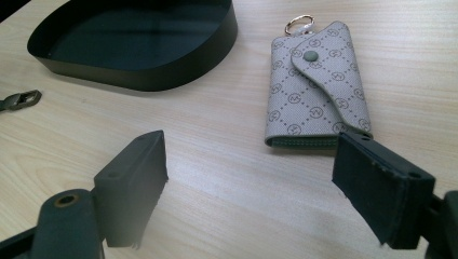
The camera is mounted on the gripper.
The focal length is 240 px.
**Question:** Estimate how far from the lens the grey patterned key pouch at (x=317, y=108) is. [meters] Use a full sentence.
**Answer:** The grey patterned key pouch at (x=317, y=108) lies at roughly 0.153 m from the camera.

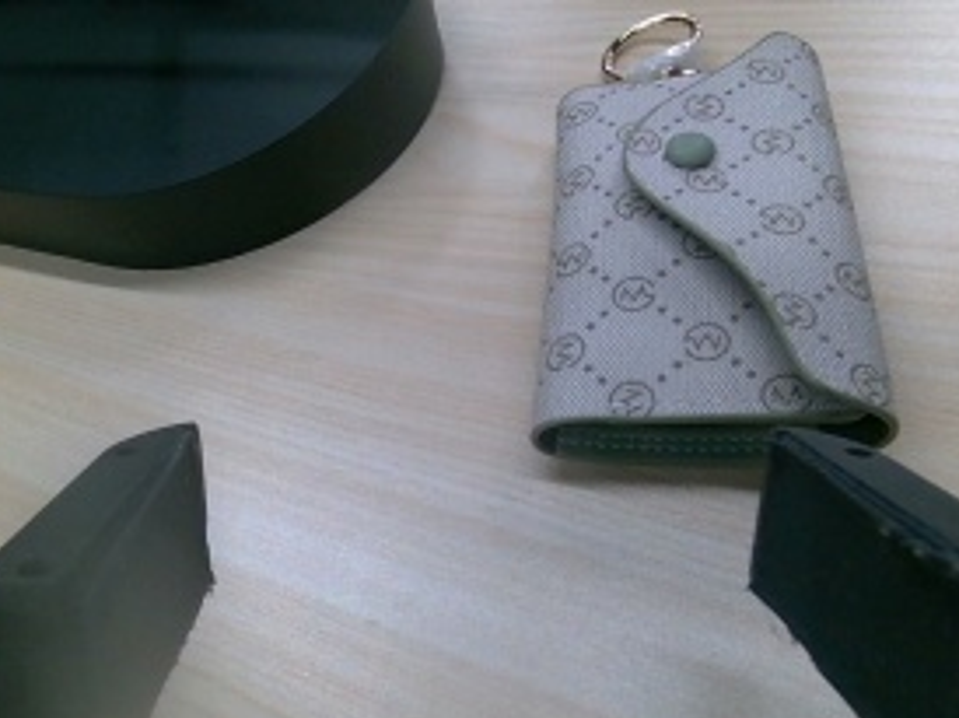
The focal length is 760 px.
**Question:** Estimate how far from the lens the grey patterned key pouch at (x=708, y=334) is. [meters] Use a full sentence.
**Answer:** The grey patterned key pouch at (x=708, y=334) lies at roughly 0.146 m from the camera.

